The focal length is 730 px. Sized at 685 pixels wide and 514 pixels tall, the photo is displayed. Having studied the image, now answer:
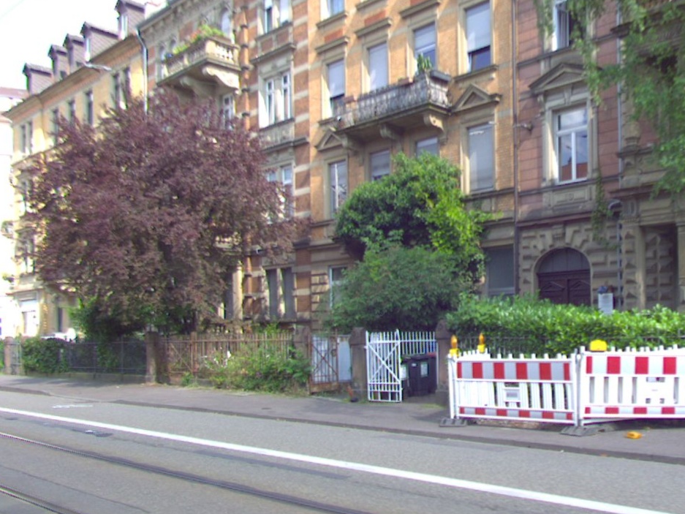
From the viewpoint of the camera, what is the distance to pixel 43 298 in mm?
46700

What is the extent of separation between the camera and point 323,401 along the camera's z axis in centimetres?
1612

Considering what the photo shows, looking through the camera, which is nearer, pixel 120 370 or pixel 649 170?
pixel 649 170

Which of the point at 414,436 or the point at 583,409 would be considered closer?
the point at 583,409

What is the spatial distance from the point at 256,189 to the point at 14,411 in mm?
8831

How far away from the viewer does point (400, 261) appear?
1887 cm

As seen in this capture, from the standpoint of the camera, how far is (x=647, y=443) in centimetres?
884

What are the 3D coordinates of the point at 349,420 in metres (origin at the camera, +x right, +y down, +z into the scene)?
(0.14, 2.72, 12.45)

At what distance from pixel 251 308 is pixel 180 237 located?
9439mm

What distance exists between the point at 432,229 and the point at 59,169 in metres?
10.9

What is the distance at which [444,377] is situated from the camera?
13.7m

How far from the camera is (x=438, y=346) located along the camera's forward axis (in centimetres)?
1712

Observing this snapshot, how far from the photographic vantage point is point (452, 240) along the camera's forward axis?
20.3 metres

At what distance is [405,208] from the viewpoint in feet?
67.6

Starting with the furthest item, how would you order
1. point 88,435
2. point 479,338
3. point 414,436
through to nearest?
1. point 479,338
2. point 88,435
3. point 414,436

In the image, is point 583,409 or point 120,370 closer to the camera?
point 583,409

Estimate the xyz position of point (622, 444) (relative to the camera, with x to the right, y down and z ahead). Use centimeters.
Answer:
(348, 226, 857)

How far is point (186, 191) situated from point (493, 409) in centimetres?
1292

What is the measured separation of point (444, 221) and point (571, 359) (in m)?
8.81

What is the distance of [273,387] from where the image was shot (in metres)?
18.0

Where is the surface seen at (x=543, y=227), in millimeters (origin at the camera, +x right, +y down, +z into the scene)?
(5443, -807, 19357)

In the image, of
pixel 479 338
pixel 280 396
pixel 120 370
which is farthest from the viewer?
pixel 120 370

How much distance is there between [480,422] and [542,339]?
188 centimetres
